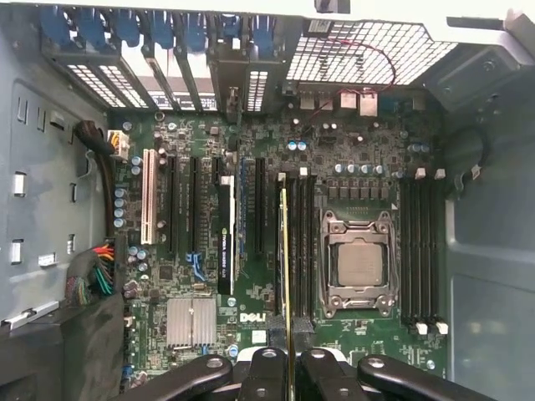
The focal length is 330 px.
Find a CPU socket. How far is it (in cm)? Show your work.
Pixel: (357, 263)
Opposite edges: (359, 221), (359, 307)
Size in the image = 307 − 221 = 86 px
Actual size ≈ 8.2 cm
Depth = focal length × actual size ÷ size in the image = 330 × 8.2 ÷ 86 = 31.5 cm
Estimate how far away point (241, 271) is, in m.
0.314
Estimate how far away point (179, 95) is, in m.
0.276
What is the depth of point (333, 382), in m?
0.096
